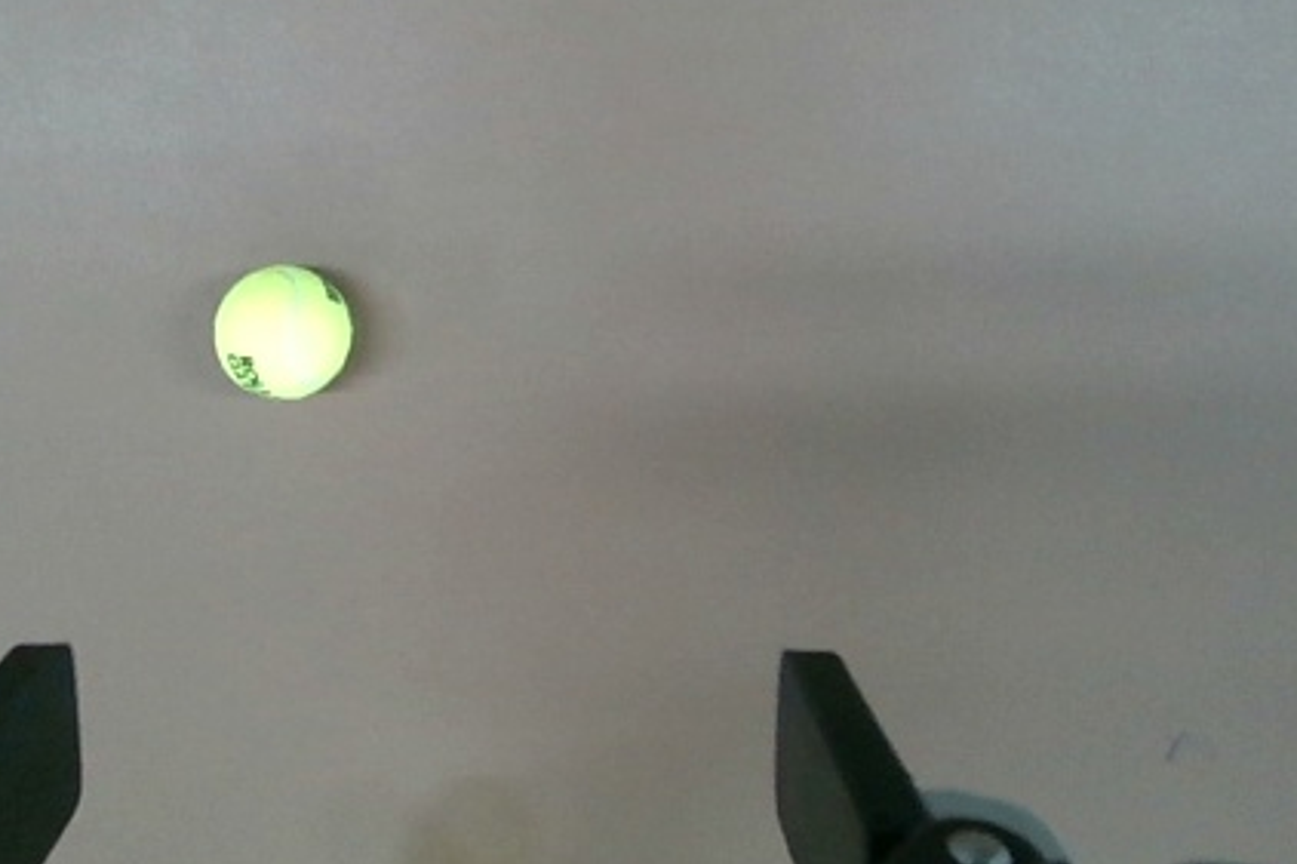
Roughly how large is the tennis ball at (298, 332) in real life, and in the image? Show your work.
Real size ≈ 6.6 cm
Edges: (216, 332), (351, 332)
Size in pixels = 351 − 216 = 135 px
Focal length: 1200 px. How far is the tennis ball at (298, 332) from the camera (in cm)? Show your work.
Distance = focal length × real size / size in pixels = 1200 × 6.6 / 135 = 58.7 cm
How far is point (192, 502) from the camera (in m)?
0.648
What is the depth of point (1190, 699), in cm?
66.0
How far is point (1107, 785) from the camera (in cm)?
66.5
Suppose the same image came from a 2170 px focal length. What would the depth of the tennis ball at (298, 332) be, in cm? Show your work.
Distance = focal length × real size / size in pixels = 2170 × 6.6 / 135 = 106.1 cm
